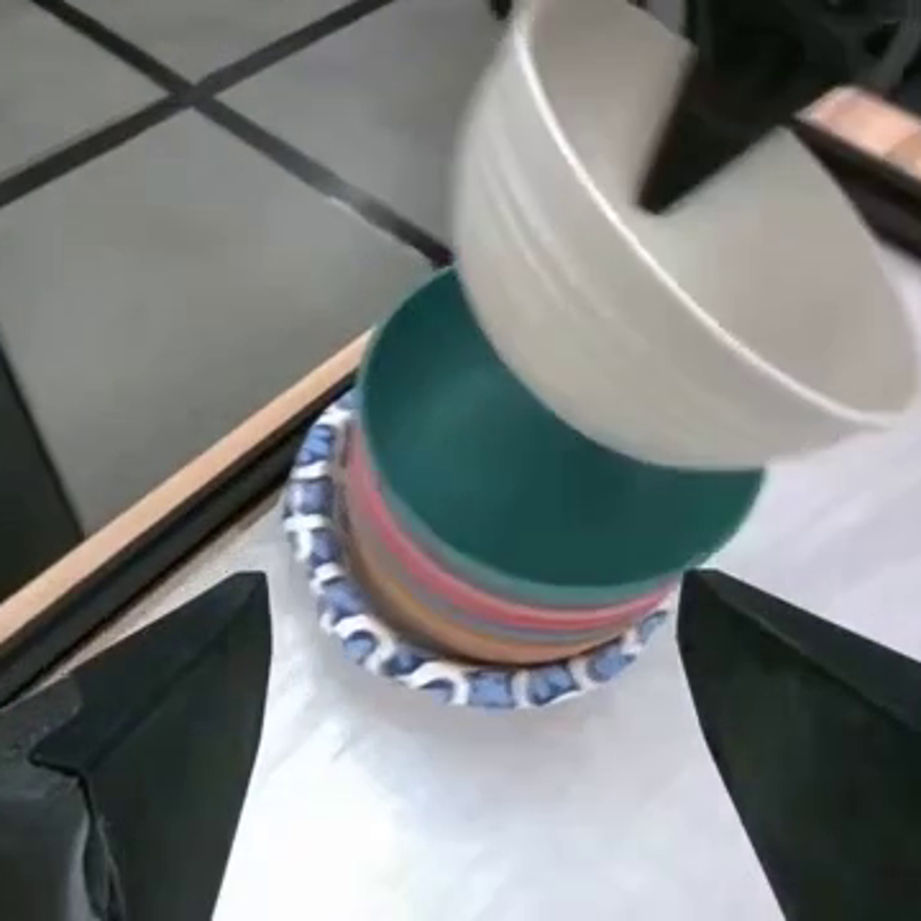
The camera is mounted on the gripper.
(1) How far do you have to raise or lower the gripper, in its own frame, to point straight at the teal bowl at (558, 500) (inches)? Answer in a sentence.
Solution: In gripper coordinates, the vertical correction needed to align with the teal bowl at (558, 500) is 2.2 inches down.
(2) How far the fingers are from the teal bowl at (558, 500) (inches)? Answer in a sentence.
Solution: From the fingertips, the distance to the teal bowl at (558, 500) comes to 7.5 inches.
